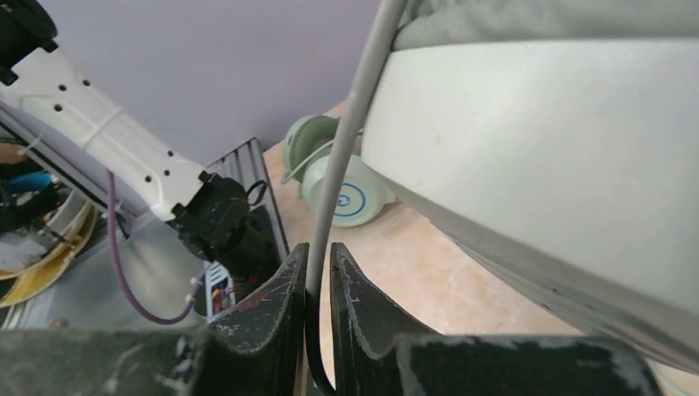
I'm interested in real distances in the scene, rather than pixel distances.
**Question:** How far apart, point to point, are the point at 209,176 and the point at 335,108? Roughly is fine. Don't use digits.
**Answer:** thirty-four centimetres

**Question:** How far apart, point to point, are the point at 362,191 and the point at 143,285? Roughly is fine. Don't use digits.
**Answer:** forty-one centimetres

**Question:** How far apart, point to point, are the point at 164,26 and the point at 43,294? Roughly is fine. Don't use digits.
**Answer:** fifty-six centimetres

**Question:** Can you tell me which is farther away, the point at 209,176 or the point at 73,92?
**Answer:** the point at 209,176

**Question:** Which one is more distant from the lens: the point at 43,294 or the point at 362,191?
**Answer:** the point at 43,294

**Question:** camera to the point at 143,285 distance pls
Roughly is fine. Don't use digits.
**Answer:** sixty-four centimetres

